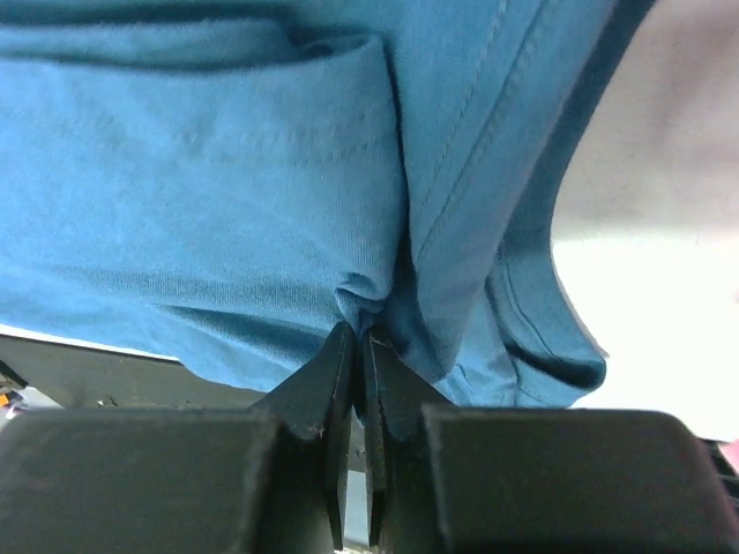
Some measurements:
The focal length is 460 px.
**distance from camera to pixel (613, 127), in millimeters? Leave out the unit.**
111

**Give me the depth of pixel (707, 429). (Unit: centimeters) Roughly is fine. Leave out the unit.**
20

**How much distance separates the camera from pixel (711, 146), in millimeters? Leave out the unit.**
109

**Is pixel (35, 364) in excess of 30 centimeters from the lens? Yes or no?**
Yes.

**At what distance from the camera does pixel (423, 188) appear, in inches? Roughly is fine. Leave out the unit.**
5

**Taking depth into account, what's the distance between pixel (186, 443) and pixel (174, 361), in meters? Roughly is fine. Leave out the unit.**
0.30

